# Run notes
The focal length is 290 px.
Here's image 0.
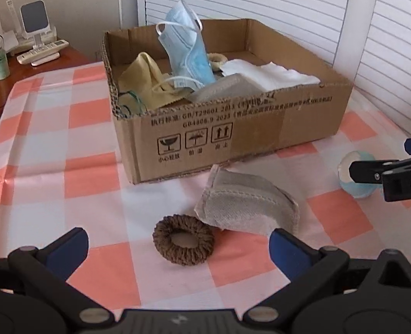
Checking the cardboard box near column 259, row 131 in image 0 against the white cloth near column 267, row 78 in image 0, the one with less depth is the cardboard box.
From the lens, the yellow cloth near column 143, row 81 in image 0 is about 32.7 centimeters away.
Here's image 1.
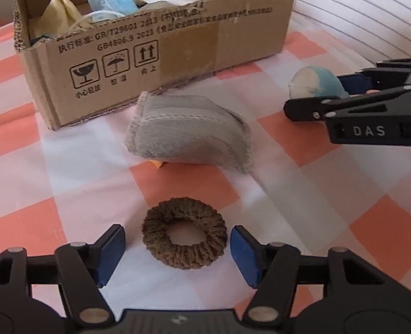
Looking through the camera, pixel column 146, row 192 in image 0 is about 26.0 centimeters away.
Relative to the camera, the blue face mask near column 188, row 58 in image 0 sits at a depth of 36.0 centimeters.
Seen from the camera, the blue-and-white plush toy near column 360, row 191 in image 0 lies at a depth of 25.0 centimeters.
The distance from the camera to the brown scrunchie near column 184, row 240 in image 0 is 22.2 centimeters.
